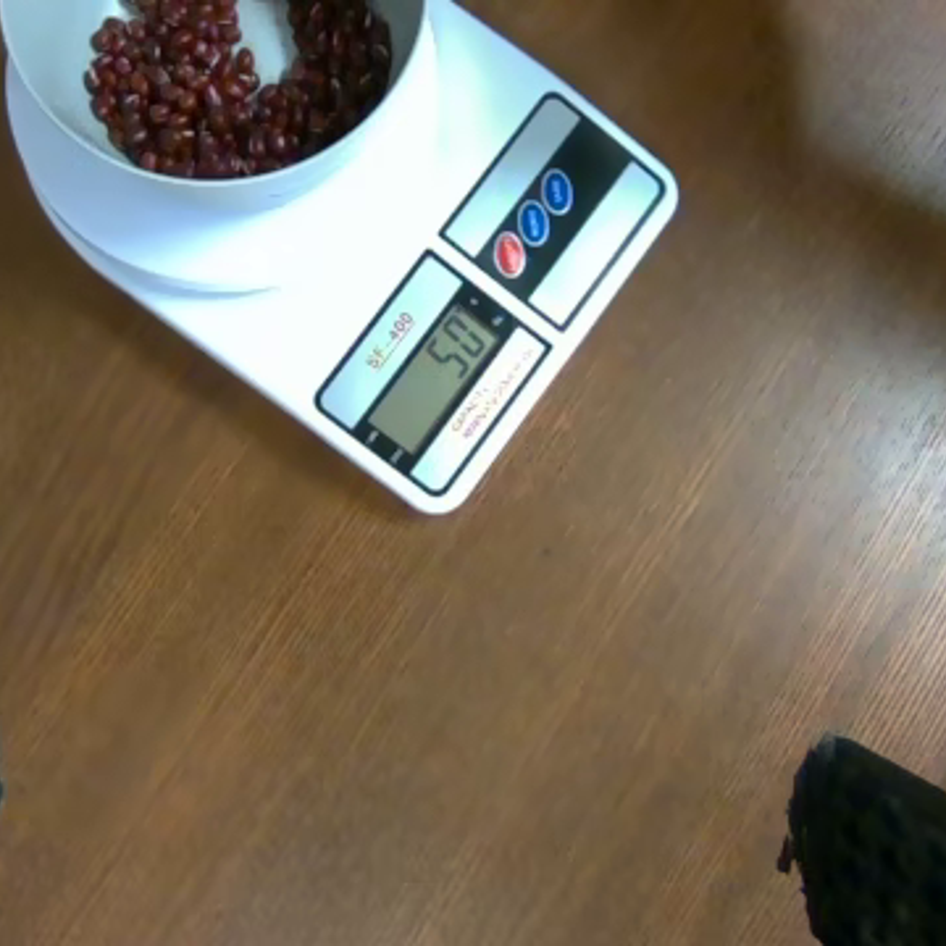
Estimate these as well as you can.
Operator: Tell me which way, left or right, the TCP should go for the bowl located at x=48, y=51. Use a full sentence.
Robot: The side of the gripper that the bowl located at x=48, y=51 is on is the left.
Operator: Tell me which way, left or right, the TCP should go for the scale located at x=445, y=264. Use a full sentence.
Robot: The side of the gripper that the scale located at x=445, y=264 is on is the right.
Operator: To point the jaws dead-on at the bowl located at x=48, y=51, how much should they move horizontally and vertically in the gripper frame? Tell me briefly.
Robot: It's 10.6 centimeters left and 7.4 centimeters up.
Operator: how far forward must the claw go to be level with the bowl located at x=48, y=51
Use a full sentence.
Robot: Measured along the approach axis, the fingertips are short of the bowl located at x=48, y=51 by 20.8 centimeters.
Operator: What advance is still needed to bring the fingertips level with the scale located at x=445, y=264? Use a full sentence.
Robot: Along the tool axis, the scale located at x=445, y=264 sits beyond the tool tip by 22.7 centimeters.
